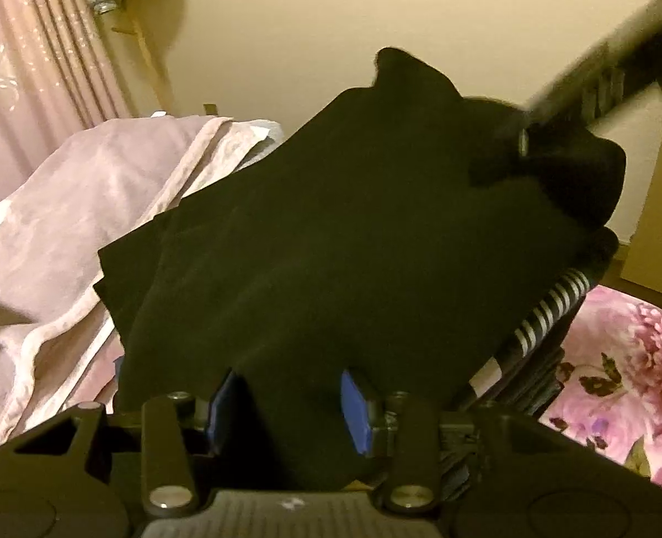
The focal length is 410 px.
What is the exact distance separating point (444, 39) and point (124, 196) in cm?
112.6

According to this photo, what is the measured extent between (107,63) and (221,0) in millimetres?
563

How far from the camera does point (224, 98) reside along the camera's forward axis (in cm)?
180.3

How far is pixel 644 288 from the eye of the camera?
1.19 m

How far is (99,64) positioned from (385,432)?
1.90m

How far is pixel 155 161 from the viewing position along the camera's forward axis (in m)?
0.63

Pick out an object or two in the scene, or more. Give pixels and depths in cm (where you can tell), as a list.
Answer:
- black-and-white striped garment (543,313)
- floral sheet (631,368): 42.3 cm
- black garment (356,236)
- pink blanket (80,214): 56.2 cm

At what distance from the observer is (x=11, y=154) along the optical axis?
1.22m

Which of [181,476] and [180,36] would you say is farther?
[180,36]

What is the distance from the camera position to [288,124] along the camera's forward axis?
1.74 metres

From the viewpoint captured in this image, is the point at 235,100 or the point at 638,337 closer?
the point at 638,337

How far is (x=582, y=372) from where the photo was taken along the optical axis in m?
0.44

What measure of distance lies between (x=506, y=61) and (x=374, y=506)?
1393 millimetres

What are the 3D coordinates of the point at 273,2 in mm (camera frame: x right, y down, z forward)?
(-197, -1038, 1354)

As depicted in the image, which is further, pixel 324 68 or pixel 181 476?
pixel 324 68

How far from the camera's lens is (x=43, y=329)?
0.43 m

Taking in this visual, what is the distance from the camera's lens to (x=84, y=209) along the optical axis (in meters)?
0.57

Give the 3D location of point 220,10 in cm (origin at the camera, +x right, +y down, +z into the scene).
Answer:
(-43.7, -110.6, 146.6)
